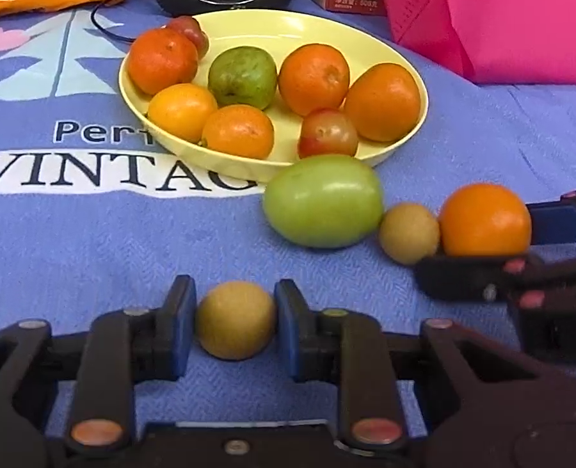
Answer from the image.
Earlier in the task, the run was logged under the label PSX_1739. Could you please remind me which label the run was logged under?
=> The run was logged under the label PSX_1739.
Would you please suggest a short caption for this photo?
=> Robot gripper at a small tan fruit near a yellow dish
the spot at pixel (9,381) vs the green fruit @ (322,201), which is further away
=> the green fruit @ (322,201)
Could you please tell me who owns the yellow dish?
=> The photo can't show that.
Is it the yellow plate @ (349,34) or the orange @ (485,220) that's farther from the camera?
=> the yellow plate
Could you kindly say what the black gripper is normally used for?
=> It is normally used for grasping and moving objects.
